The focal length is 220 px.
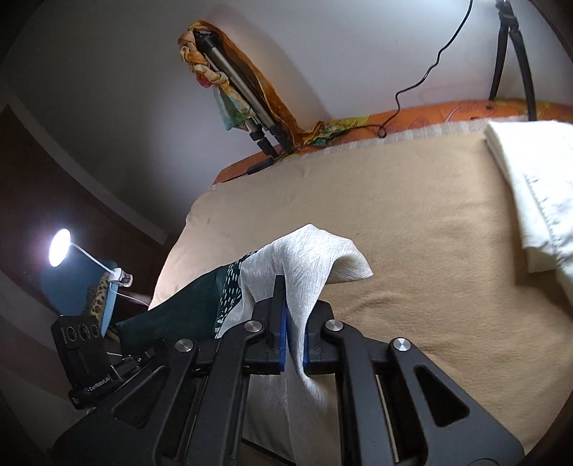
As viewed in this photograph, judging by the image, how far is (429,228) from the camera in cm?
18.5

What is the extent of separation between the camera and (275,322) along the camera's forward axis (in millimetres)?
83

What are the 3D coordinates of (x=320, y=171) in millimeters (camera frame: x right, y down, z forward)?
(50, -94, 343)

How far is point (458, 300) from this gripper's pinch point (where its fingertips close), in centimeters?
13.8

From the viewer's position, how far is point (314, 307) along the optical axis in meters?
0.092

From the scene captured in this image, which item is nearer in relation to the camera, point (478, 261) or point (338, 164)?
point (478, 261)

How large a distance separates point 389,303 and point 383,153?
0.205 m

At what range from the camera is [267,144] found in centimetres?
43.6

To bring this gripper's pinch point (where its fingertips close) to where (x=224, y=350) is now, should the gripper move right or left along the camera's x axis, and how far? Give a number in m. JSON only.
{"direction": "left", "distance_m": 0.023}

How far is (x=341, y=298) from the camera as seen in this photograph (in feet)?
0.681

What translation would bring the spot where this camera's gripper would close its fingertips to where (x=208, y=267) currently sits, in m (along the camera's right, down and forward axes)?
(-0.150, 0.031, 0.256)

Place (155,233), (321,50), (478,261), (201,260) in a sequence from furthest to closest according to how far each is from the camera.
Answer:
(155,233) > (201,260) > (321,50) > (478,261)

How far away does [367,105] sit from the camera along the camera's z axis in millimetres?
354

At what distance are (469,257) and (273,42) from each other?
42.6cm

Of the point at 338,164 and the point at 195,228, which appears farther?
the point at 195,228

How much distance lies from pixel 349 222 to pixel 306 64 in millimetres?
299

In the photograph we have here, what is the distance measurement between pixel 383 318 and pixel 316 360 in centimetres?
13.2

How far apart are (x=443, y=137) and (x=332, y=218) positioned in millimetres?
189

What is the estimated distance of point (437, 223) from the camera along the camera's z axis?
0.595 feet

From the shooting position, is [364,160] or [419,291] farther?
[364,160]

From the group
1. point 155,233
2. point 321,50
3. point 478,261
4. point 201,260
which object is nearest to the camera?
point 478,261

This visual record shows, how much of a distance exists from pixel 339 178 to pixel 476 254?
21.3 centimetres

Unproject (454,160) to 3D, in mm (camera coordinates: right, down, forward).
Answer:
(193, -81, 195)

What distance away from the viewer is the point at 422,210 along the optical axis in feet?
0.655

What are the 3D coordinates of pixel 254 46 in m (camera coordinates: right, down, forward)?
(-0.064, -0.338, 0.299)

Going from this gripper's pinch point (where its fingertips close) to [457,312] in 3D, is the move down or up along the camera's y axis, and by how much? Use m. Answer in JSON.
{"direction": "down", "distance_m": 0.029}

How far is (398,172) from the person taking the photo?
0.245 m
